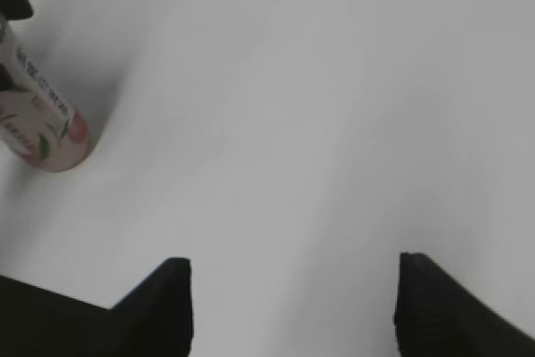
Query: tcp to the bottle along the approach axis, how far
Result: 0.27 metres
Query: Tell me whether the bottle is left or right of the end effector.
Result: left
